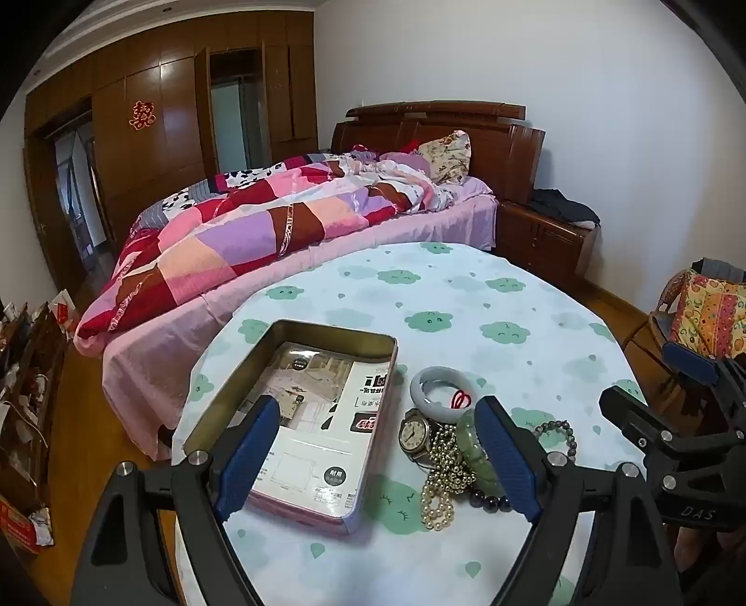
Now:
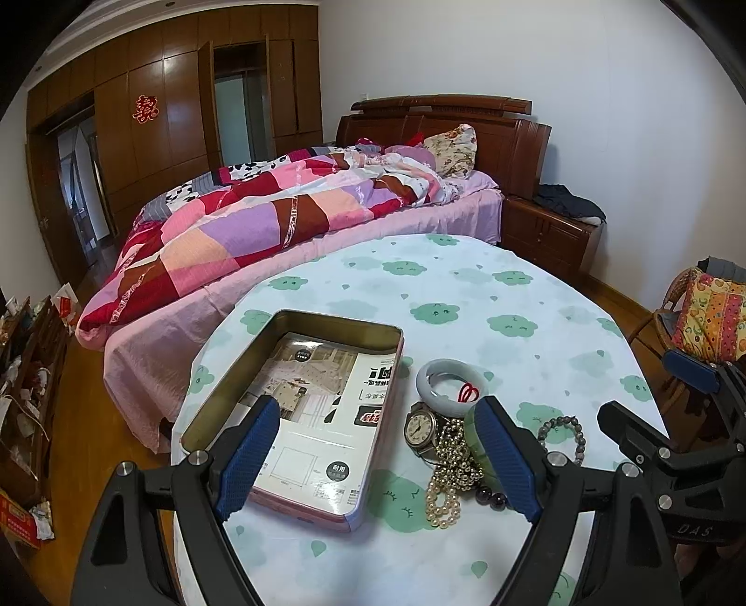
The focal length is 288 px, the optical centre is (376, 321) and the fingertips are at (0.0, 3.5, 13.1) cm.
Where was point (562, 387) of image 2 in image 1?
[555, 392]
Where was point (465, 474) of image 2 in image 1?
[458, 478]
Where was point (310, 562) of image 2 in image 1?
[310, 564]
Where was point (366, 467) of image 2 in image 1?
[362, 472]
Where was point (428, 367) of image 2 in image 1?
[422, 374]
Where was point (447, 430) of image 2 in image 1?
[440, 436]
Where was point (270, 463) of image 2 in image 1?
[270, 469]
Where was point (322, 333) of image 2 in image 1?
[318, 343]
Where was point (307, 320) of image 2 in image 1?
[304, 329]
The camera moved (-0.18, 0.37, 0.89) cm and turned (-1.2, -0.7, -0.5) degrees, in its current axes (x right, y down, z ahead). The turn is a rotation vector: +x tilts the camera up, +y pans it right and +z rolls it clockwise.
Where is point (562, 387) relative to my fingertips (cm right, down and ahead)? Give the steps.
Same point in image 1: (555, 392)
Lens distortion: too large to triangulate
Depth by eye: about 26.8 cm
Right of the camera: about 21.0 cm
Down from the camera: about 7.4 cm
Offset = (right, down, depth) - fingertips = (21.0, 7.4, 26.8) - (0.0, 3.5, 13.1) = (21.0, 3.9, 13.7) cm
Would closing now pinch that exact spot? no
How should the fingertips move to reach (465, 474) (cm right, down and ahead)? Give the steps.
Same point in image 1: (458, 478)
Lens distortion: too large to triangulate
Depth by eye: about 19.2 cm
Right of the camera: about 6.9 cm
Down from the camera: about 11.8 cm
Offset = (right, down, depth) - fingertips = (6.9, 11.8, 19.2) - (0.0, 3.5, 13.1) = (6.9, 8.3, 6.1) cm
Would closing now pinch that exact spot? no
